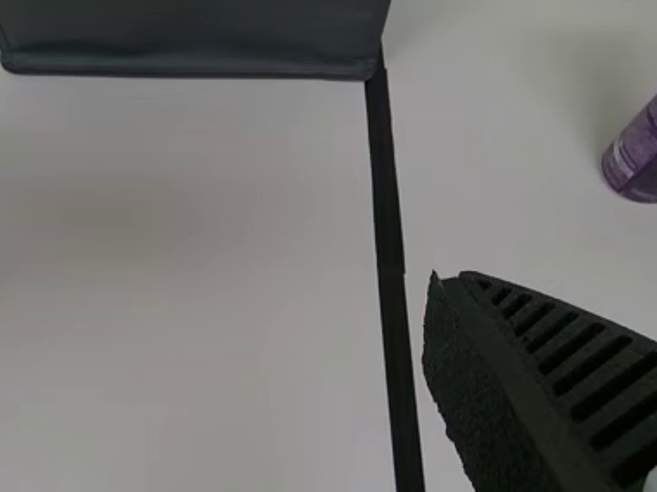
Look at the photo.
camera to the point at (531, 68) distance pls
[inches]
Roughly 22.6 inches.
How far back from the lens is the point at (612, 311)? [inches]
About 19.3 inches.
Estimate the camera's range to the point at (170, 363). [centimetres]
Approximately 43.1 centimetres.
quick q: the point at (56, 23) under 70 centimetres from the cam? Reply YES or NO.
YES
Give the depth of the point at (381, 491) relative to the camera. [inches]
About 16.4 inches.
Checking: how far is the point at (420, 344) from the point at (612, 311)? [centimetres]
That's roughly 13.9 centimetres.
